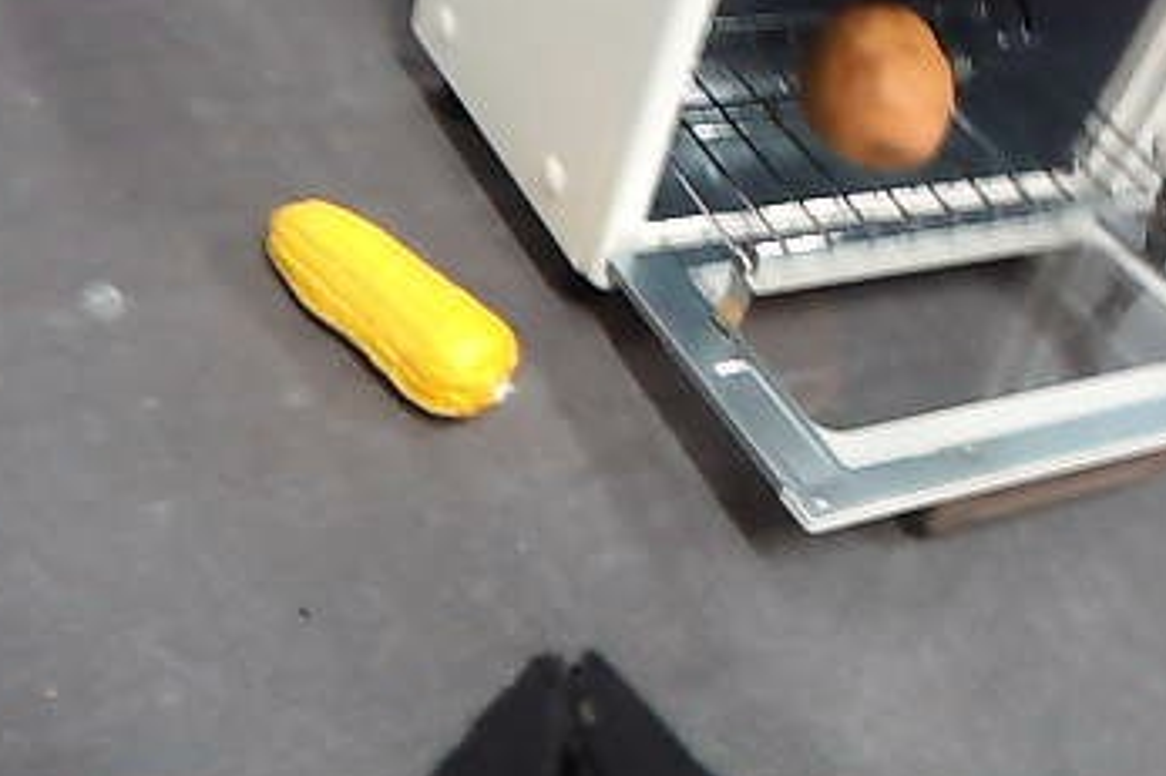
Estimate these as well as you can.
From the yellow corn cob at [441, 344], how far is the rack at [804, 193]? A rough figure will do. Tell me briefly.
Going straight from the yellow corn cob at [441, 344] to the rack at [804, 193] covers 234 millimeters.
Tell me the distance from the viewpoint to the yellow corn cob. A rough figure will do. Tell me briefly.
The yellow corn cob appears at a camera distance of 579 millimeters.
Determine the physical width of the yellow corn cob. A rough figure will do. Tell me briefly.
Width-wise, the yellow corn cob comes in at 44 millimeters.
